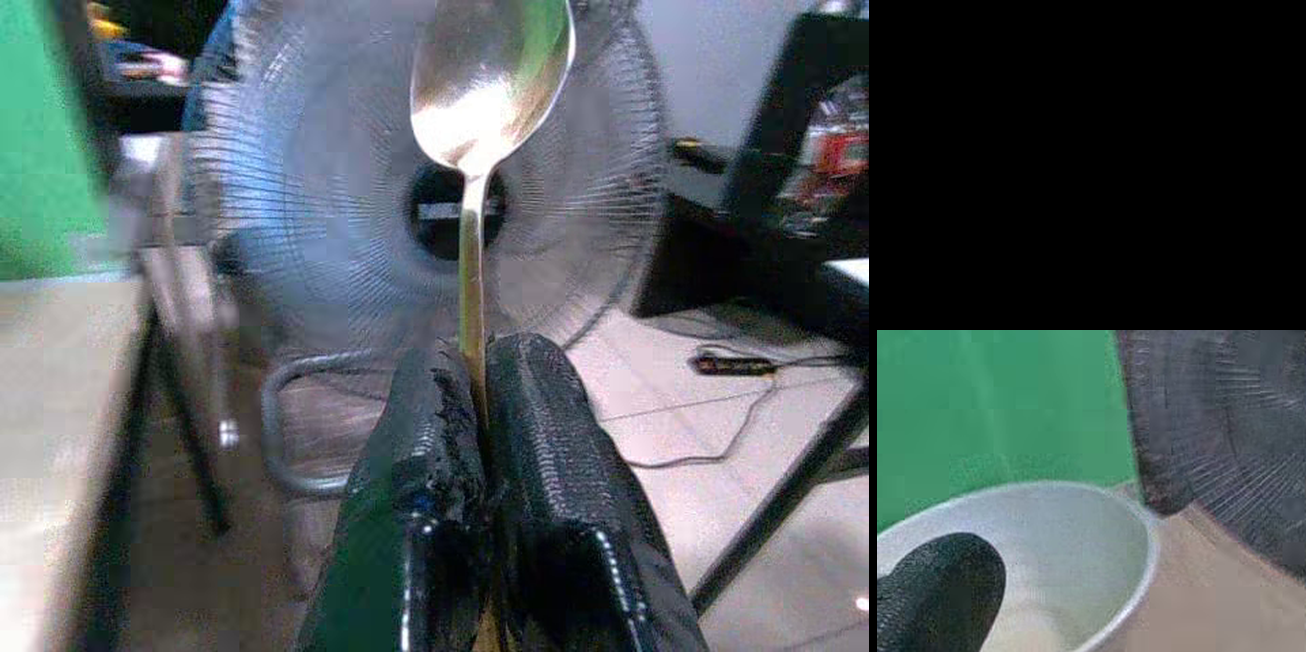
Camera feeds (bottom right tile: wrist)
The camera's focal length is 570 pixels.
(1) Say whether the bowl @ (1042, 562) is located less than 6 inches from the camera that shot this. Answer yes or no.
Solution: No.
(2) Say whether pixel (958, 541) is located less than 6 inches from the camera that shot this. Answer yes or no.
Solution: Yes.
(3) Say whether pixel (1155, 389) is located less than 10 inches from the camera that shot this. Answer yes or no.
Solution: No.
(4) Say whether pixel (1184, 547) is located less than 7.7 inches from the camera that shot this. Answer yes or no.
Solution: No.
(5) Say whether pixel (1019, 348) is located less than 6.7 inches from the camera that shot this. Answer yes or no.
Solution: No.
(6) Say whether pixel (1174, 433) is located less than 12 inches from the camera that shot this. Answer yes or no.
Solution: No.
